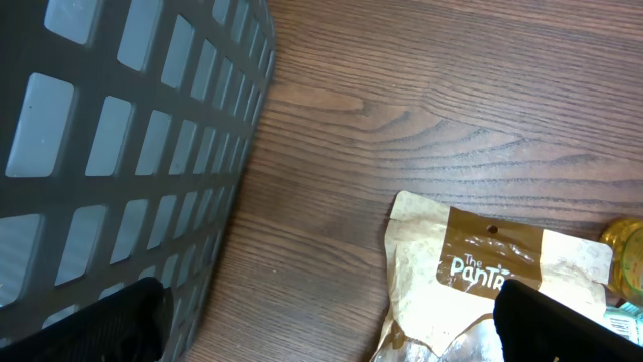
Which way, right or left, should you tell someone standing in front of the camera and facing it to turn so the green-lidded jar is straight ahead?
Left
Which vertical rule-of-thirds line is the green-lidded jar nearer to: left or right?
Right
